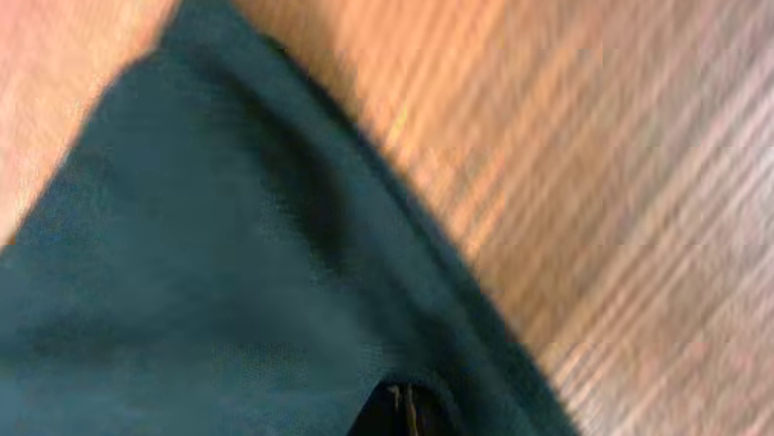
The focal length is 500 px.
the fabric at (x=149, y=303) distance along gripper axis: 31 mm
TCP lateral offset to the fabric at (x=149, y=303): 63 mm to the left
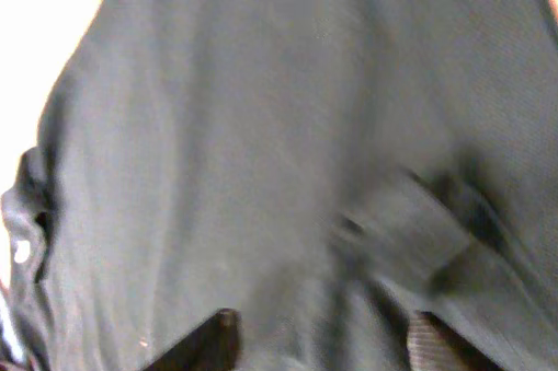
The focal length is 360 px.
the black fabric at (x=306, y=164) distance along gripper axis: 59 mm
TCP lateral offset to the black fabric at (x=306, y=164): 8 mm to the left
